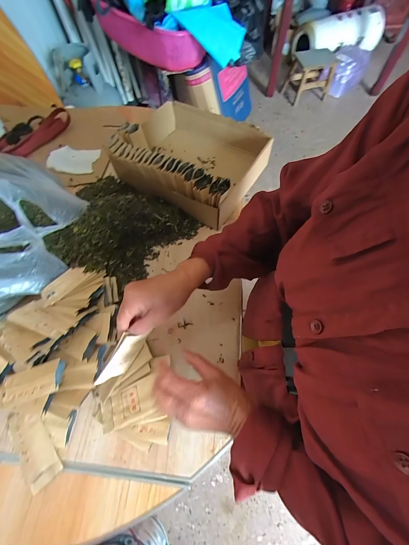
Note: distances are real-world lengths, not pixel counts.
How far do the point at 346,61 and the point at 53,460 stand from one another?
2869 mm

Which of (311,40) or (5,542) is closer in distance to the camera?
(5,542)

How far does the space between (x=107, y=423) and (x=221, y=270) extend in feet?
1.044

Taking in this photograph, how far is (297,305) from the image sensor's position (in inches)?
8.64

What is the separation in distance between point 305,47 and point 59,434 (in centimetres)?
282.8

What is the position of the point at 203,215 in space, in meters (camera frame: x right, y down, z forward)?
(-0.002, -0.132, 0.536)

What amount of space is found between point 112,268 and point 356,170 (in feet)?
1.458

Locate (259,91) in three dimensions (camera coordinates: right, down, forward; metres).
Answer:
(0.482, -1.578, 2.021)

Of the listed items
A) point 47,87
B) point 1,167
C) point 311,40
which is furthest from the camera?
point 311,40

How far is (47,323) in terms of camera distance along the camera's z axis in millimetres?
406

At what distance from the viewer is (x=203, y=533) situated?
0.874 metres

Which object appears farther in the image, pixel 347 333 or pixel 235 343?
pixel 235 343

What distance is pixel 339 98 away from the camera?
6.634 feet

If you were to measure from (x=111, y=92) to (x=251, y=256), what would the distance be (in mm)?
1515

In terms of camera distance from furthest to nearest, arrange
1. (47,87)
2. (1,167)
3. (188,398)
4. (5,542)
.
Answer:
(47,87), (1,167), (5,542), (188,398)

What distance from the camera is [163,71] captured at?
987 mm

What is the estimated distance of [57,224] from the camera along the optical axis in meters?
0.510

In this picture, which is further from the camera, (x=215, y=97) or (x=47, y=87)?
(x=215, y=97)

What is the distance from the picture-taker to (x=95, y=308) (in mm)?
433

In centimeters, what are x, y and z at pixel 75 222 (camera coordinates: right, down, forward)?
(-28.7, -11.1, 51.5)

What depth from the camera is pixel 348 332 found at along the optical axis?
0.175m

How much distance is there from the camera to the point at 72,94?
116.6 cm

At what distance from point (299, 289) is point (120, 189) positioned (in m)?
0.541
